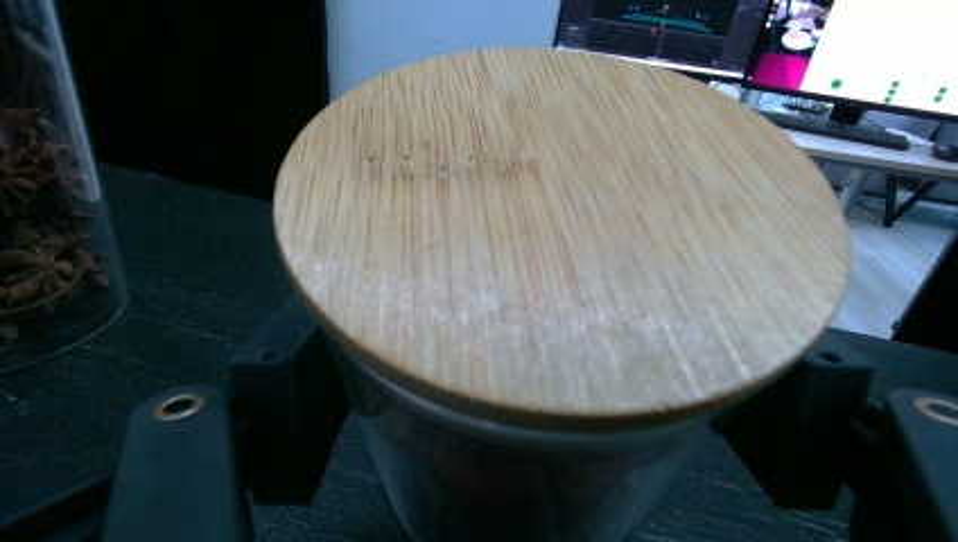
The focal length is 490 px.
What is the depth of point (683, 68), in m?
1.755
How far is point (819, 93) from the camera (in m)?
1.574
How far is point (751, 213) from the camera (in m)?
0.066
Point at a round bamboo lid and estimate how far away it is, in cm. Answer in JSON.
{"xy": [561, 229], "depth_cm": 6.3}
